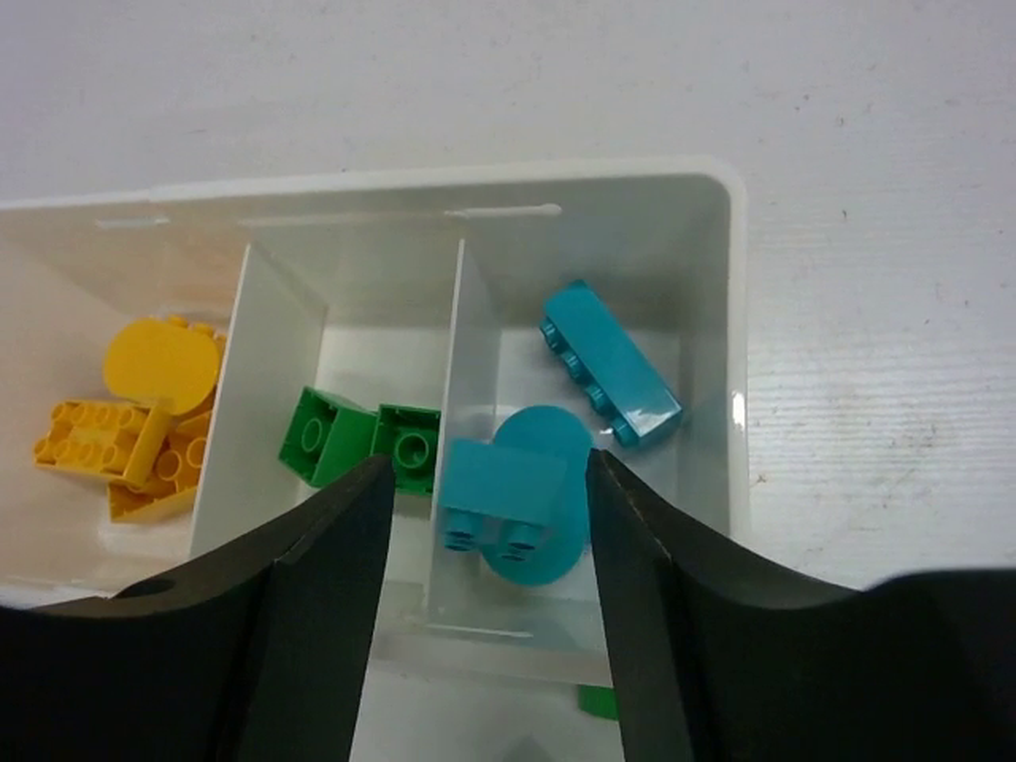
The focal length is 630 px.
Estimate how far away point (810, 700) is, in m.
0.045
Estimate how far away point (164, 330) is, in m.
0.278
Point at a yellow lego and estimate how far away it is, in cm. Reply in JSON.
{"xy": [107, 440], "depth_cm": 25.5}
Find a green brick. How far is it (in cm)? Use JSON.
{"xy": [329, 435], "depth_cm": 22.8}
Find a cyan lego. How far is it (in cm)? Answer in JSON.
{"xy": [626, 389], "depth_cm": 22.3}
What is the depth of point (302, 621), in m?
0.087
